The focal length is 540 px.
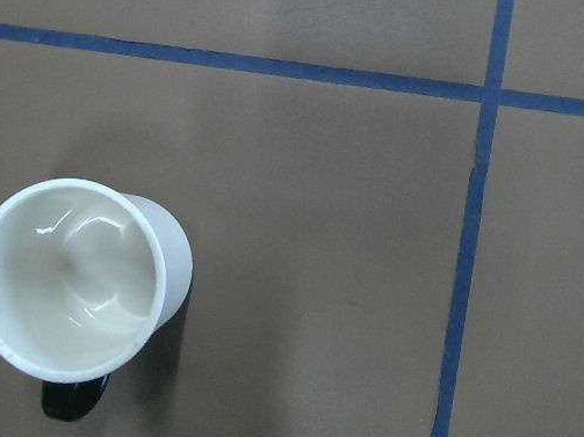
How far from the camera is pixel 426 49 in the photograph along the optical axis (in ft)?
1.07

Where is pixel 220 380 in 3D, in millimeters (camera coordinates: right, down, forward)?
(-45, 101, 333)

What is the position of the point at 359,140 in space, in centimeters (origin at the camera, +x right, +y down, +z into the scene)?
(4.1, -4.8, 32.9)

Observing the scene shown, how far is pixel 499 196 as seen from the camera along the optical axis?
329 millimetres

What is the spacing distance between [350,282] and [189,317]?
0.333ft

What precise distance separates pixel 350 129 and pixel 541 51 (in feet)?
0.40

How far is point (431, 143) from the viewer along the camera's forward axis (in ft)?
1.08

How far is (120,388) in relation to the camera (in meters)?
0.33

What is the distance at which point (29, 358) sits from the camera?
253 millimetres

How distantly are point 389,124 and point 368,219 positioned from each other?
59 mm

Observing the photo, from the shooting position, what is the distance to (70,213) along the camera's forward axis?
0.32 metres

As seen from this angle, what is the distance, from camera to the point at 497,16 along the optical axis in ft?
1.07

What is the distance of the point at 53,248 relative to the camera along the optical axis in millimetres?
321

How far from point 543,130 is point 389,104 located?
0.09m

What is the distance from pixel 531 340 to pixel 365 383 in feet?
0.33

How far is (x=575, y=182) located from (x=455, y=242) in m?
0.08

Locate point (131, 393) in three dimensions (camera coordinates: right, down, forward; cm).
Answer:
(-10.0, 11.0, 33.4)

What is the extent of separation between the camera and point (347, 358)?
13.05 inches
